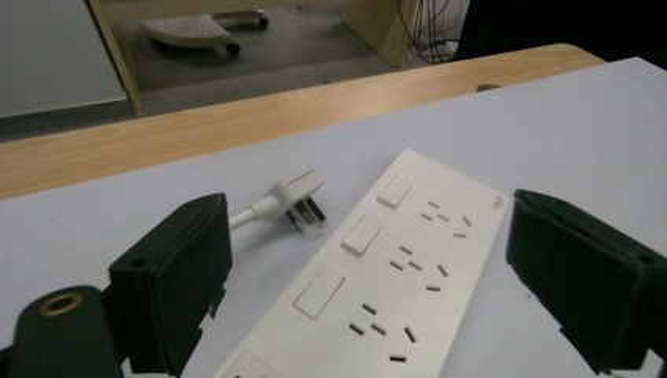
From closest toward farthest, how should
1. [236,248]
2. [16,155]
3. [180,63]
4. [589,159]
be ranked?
[236,248] → [16,155] → [589,159] → [180,63]

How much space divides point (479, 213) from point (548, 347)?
3.39 inches

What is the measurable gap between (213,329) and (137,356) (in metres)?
0.135

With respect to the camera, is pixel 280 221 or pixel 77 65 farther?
pixel 77 65

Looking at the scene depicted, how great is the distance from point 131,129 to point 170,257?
0.312 metres

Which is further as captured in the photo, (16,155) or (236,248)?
(16,155)

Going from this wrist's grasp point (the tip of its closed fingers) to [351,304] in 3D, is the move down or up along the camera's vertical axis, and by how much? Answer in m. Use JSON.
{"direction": "down", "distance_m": 0.053}

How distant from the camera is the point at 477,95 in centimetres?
37.7

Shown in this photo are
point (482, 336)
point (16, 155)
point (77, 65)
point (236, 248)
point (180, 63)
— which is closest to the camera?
point (482, 336)

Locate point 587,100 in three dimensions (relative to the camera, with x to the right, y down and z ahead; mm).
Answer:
(294, -103, 392)

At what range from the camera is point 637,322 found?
0.062 metres

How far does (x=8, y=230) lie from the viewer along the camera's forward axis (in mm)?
218

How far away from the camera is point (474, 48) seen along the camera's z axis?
138.4cm

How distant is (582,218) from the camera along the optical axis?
0.077 metres

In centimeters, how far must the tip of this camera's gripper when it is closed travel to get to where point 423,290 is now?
9.6

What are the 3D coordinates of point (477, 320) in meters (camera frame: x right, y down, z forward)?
(0.086, 0.079, 0.204)

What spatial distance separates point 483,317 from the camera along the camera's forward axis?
20.5 centimetres

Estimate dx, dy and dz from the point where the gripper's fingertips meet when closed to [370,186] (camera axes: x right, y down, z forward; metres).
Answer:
(0.019, -0.009, 0.157)

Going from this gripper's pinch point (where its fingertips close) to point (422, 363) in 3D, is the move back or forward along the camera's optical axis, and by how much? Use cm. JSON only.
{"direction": "forward", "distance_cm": 4.9}

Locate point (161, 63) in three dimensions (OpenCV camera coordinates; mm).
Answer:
(-790, -574, 1553)

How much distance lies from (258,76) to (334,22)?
749 mm

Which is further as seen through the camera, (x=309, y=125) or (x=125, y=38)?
(x=125, y=38)

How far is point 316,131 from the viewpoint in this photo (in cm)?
31.1

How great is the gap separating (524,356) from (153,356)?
0.659 feet

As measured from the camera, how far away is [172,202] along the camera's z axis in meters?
0.244

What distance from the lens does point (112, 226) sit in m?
0.227

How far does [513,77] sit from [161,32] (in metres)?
1.600
